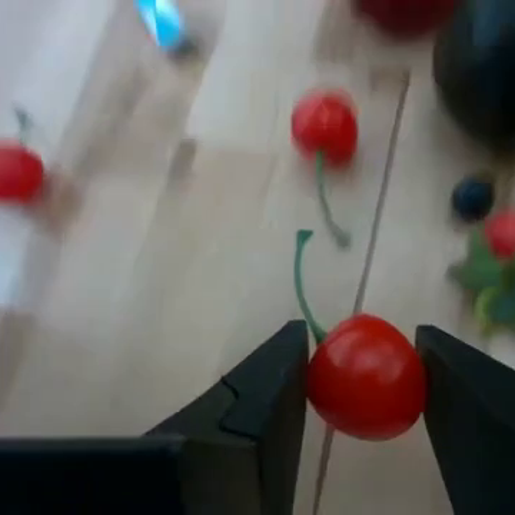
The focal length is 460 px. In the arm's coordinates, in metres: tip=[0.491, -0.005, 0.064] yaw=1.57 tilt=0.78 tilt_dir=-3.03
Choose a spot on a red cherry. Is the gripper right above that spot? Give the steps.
Red cherry: pixel (362, 379)
Going straight down, the gripper lands at: (362, 342)
Offset right in the image ≈ 0.000 m
Offset up in the image ≈ -0.012 m
Image right, in the arm's axes = (cos(yaw), sin(yaw)) = (cos(1.57), sin(1.57)) = (0.001, 1.000)
Image up, in the arm's axes = (-sin(yaw), cos(yaw)) = (-1.000, 0.001)
Move = offset right * image right + offset up * image up = 0.000 * (0.001, 1.000) + (-0.012) * (-1.000, 0.001) = (0.012, 0.000) m
Goal = tip + move = (0.491, -0.005) + (0.012, 0.000) = (0.503, -0.005) m
Length of the move = sqrt(0.012^2 + 0.000^2) = 0.012 m
Lined up (within 0.02 m)? 0.012 < 0.02, so yes
